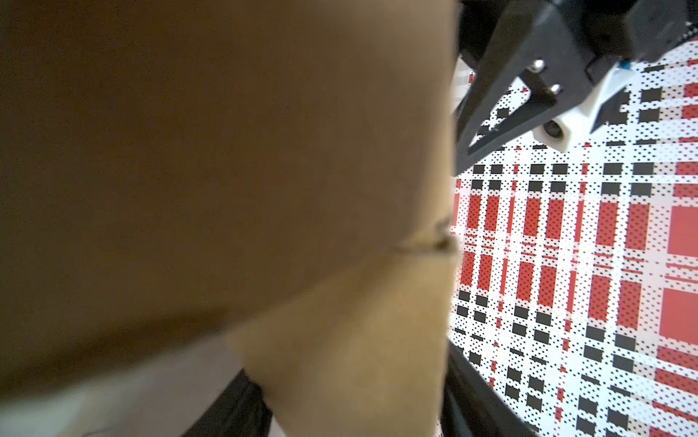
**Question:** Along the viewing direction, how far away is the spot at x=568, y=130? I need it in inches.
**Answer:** 7.1 in

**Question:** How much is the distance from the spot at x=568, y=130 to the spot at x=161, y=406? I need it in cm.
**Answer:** 28.0 cm

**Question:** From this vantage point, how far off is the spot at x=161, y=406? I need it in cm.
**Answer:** 9.8 cm

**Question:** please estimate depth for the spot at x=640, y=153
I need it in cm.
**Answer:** 39.0 cm

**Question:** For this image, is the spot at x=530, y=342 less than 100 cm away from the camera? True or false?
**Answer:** true

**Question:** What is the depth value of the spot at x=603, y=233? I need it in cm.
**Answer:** 40.8 cm

